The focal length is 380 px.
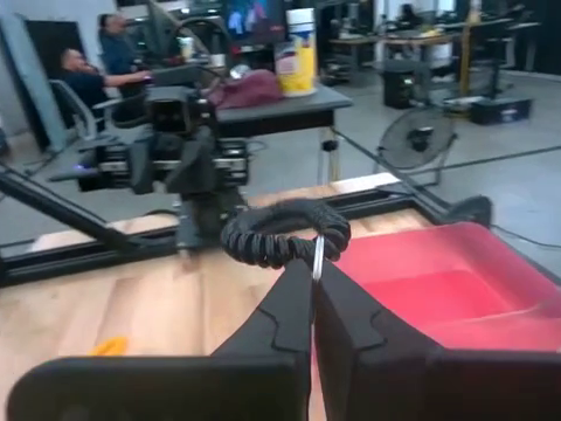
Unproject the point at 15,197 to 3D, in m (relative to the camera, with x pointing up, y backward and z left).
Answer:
(0.020, -0.560, 0.400)

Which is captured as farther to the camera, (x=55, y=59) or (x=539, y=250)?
(x=55, y=59)

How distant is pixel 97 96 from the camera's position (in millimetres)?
3362

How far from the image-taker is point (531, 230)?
2106 millimetres

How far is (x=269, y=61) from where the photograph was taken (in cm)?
104.7

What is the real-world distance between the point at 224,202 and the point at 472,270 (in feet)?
1.251

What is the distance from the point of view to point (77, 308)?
534mm

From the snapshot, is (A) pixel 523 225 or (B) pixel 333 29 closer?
(A) pixel 523 225

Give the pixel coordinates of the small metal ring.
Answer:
(318,257)

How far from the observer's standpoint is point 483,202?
23.82 inches

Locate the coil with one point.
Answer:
[285, 229]

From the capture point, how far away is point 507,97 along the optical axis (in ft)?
13.461

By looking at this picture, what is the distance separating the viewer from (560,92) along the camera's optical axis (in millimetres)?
4523

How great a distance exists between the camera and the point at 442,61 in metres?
4.477

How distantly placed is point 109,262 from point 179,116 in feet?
1.047

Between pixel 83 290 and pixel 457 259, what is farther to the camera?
pixel 83 290

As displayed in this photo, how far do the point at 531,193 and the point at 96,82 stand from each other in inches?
138.61

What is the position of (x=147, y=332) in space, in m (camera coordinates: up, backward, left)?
(-0.154, -0.474, 0.168)

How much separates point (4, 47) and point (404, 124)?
4352 millimetres
